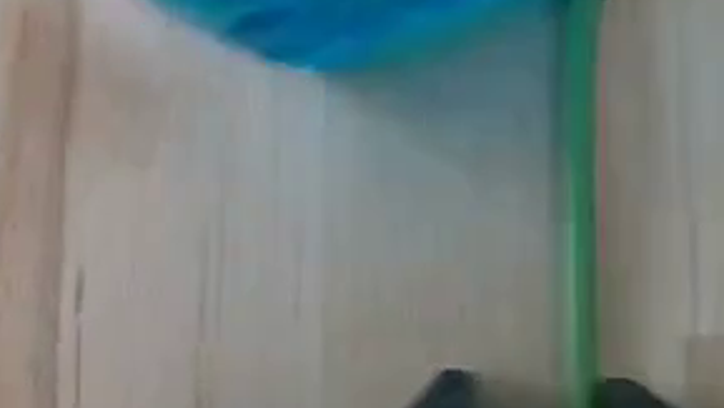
What's the camera's distance to point (x=53, y=116)?
Options: 10.8 centimeters | 15.2 centimeters | 21.2 centimeters
Answer: 10.8 centimeters
Tell me the distance between point (x=96, y=178) and point (x=682, y=354).
Options: 7.9 centimeters | 22.5 centimeters | 13.3 centimeters
Answer: 7.9 centimeters
Estimate how far from the lens point (x=106, y=126) is.
Options: 17.7 centimeters | 28.9 centimeters | 10.8 centimeters | 47.2 centimeters
Answer: 10.8 centimeters
Tell me the distance from the camera to point (x=154, y=211).
Options: 35.4 centimeters | 15.9 centimeters | 23.7 centimeters | 10.6 centimeters
Answer: 10.6 centimeters
What distance separates point (x=677, y=324) from the camera?
Options: 3.7 centimeters | 7.3 centimeters | 5.2 centimeters | 10.3 centimeters
Answer: 10.3 centimeters
How much distance separates the camera from point (x=96, y=178)?
Options: 6.5 centimeters | 3.9 centimeters | 10.7 centimeters
Answer: 10.7 centimeters
Give the depth of point (x=682, y=354) relative to the camera.
Options: 10.3 centimeters | 20.0 centimeters
Answer: 10.3 centimeters
From this vantage point, how far off is point (x=286, y=156)?
Options: 10.7 centimeters | 5.2 centimeters
Answer: 10.7 centimeters
